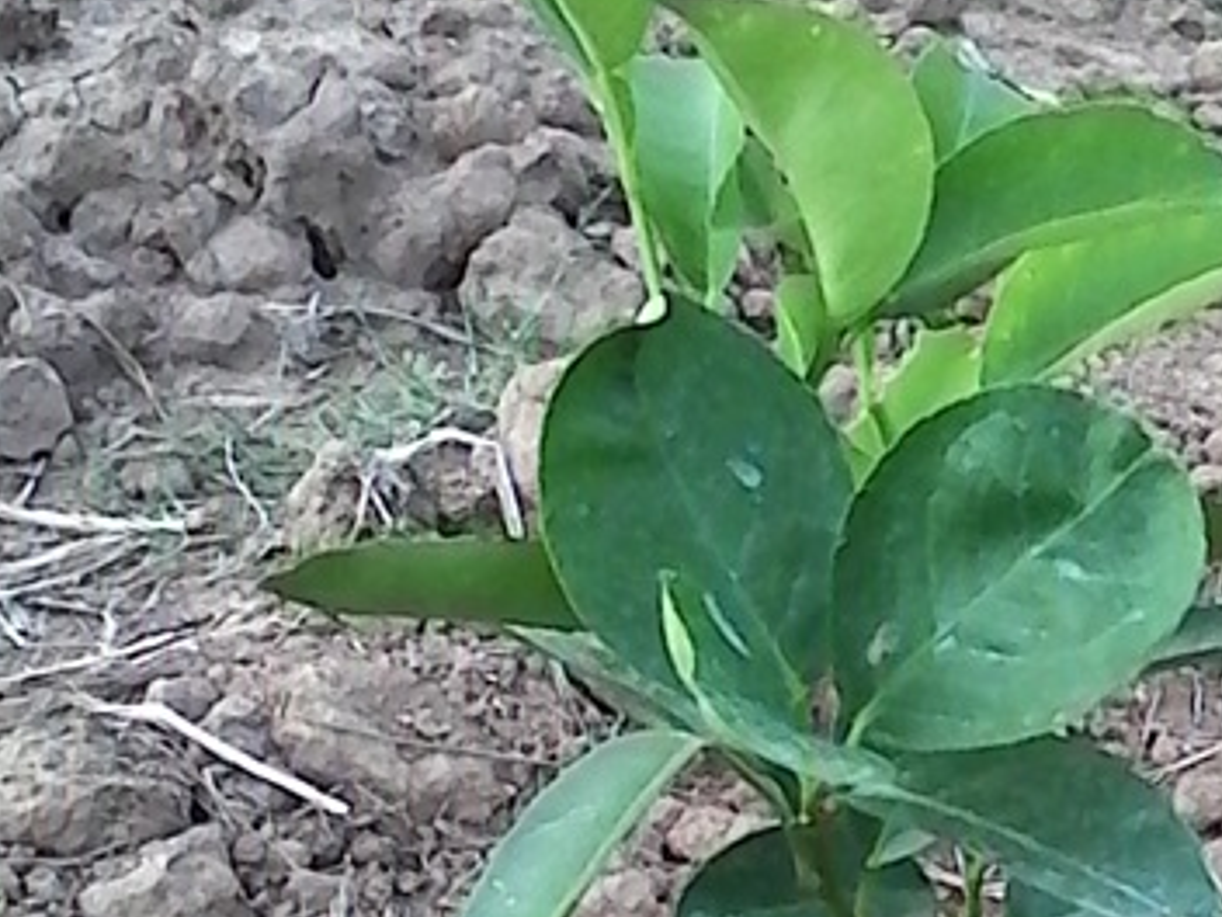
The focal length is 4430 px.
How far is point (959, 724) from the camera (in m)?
0.81
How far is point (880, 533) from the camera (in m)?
0.83
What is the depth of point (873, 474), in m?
0.83
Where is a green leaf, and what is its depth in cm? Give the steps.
Position in the image: (696, 501)
Edges: (630, 328), (779, 710)
Span in pixels = sqrt((779 - 630)^2 + (710 - 328)^2) = 410 px
Physical span ≈ 7.6 cm
Distance = focal length * physical span / span in pixels = 4430 * 7.6 / 410 = 82.1 cm
